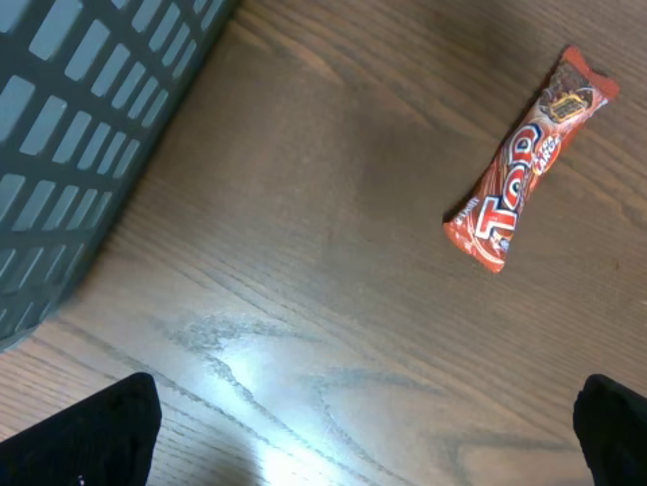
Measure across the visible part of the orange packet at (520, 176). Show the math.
Actual size ≈ 17.7 cm
Edge pixels: (468, 253), (594, 72)
Size in the image = √((594 - 468)² + (253 - 72)²) = 221 px
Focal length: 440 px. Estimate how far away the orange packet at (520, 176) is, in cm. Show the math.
Depth = focal length · actual size / size in the image = 440 · 17.7 / 221 = 35.2 cm
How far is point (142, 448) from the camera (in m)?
0.093
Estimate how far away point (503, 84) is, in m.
0.345
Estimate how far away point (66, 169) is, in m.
0.215
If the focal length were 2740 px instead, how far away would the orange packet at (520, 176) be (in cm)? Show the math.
Depth = focal length · actual size / size in the image = 2740 · 17.7 / 221 = 219.4 cm
